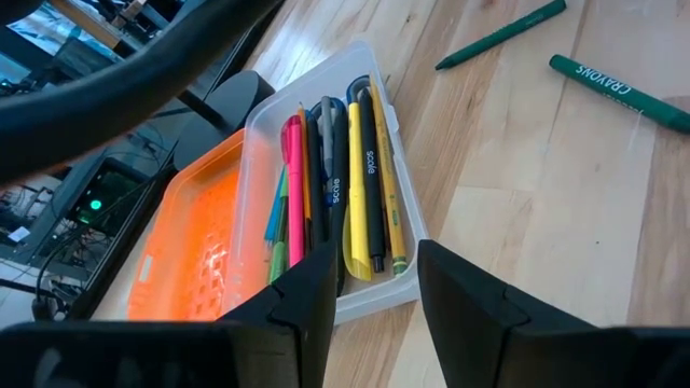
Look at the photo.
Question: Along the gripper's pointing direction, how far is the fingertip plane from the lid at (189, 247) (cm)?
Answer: 21.3 cm

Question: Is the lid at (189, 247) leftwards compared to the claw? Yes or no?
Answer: yes

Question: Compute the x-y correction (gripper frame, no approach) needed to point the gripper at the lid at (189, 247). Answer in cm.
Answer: left 16.9 cm and down 11.1 cm

